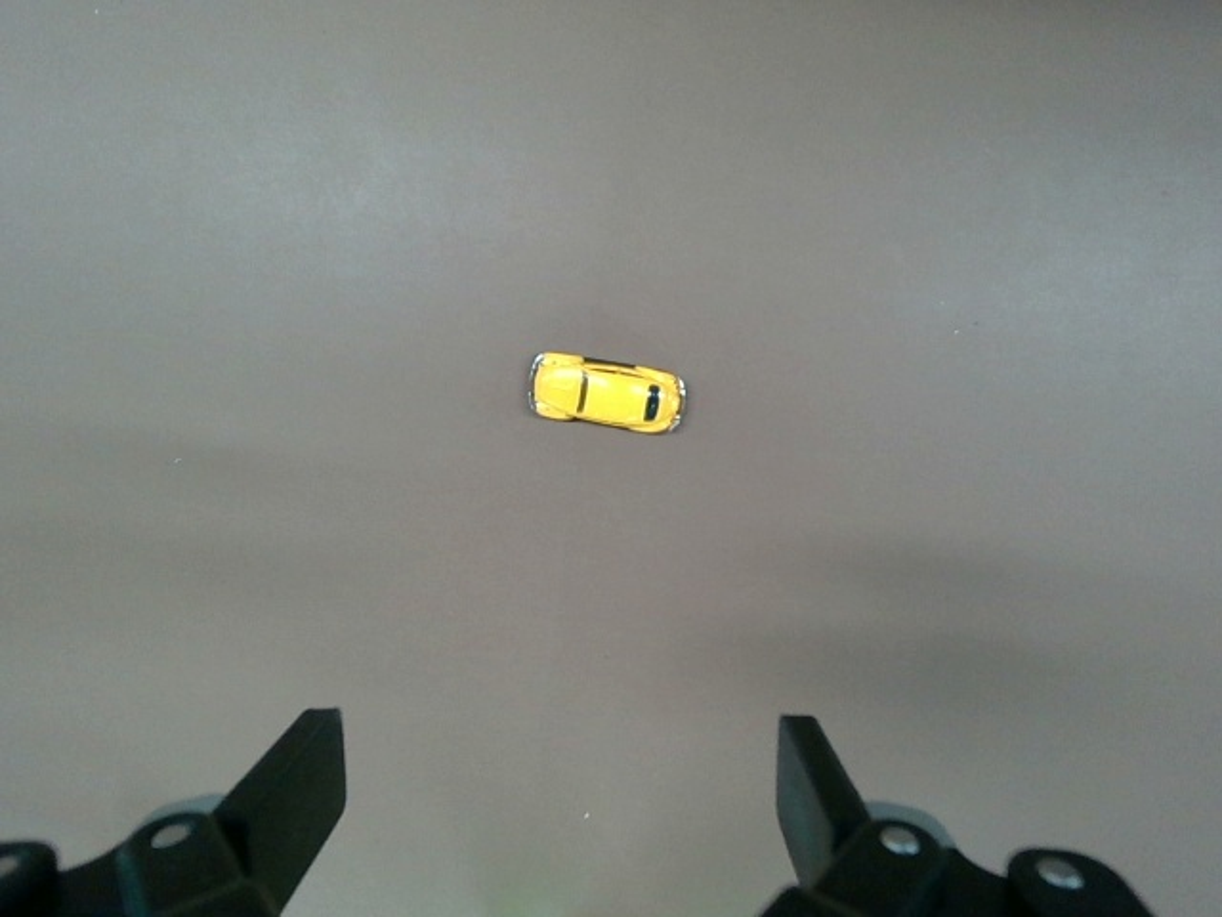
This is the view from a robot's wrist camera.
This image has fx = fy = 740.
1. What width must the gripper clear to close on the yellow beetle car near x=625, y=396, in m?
0.044
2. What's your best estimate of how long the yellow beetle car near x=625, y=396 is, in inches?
4.4
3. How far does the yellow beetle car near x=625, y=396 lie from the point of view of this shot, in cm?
51.9
